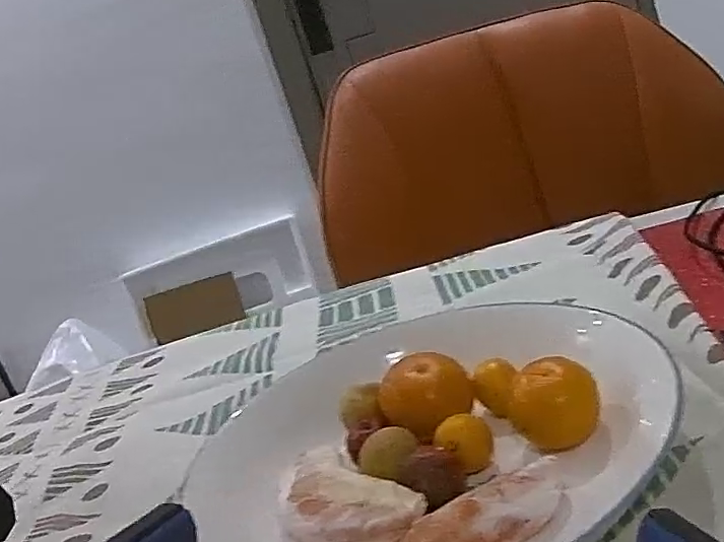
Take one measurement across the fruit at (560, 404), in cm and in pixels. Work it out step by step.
Actual size ≈ 3.6 cm
Opposite edges: (510, 404), (599, 404)
Size in pixels = 599 − 510 = 89 px
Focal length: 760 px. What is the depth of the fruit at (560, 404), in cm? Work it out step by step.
Distance from the camera = focal length × actual size ÷ size in pixels = 760 × 3.6 ÷ 89 = 30.7 cm
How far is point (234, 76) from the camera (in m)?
1.64
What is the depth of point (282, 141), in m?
1.70
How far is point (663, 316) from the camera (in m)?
0.36
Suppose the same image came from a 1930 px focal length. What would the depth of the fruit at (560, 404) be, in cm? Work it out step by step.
Distance from the camera = focal length × actual size ÷ size in pixels = 1930 × 3.6 ÷ 89 = 78.1 cm
